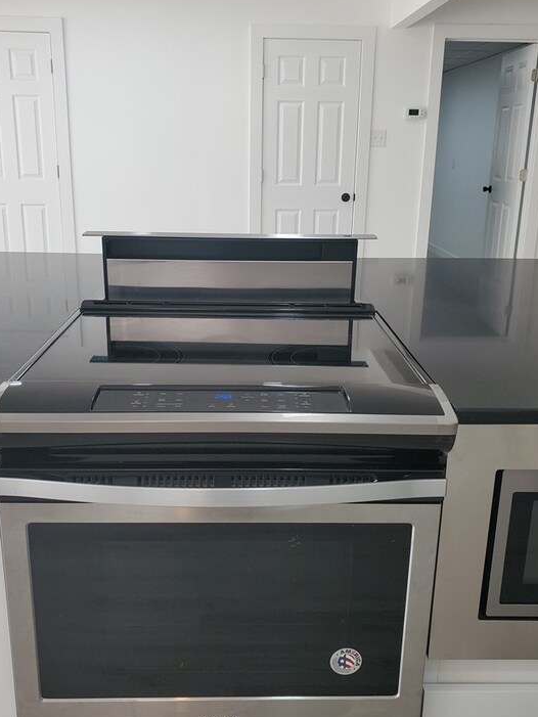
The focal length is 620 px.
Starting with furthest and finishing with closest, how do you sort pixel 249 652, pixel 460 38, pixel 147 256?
pixel 460 38 → pixel 147 256 → pixel 249 652

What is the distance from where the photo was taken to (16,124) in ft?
13.5

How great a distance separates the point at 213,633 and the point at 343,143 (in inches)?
150

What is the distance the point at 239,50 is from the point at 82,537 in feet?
12.7

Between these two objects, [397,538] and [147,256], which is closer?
[397,538]

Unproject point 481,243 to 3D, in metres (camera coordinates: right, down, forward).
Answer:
(1.98, -1.07, 5.79)

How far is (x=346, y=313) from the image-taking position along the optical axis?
1409 mm

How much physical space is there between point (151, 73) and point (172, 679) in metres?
3.95

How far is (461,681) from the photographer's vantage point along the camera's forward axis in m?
1.16

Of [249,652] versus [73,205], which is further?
[73,205]

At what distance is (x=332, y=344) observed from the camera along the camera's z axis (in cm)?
121

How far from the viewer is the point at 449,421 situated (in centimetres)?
91

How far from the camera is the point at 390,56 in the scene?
412 cm

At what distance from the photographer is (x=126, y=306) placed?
1385 millimetres

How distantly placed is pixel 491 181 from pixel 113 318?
15.2 feet

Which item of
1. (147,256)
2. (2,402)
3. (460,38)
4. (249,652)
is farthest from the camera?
(460,38)

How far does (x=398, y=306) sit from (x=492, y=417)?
0.58 m

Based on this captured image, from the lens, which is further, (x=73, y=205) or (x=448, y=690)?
(x=73, y=205)

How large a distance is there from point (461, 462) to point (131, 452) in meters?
0.51

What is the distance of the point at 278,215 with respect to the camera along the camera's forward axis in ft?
14.4

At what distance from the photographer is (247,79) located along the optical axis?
4.12 m

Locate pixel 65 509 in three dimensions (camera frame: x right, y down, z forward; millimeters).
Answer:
(-314, 233, 955)

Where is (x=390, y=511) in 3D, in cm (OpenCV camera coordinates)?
(19, 24, 98)
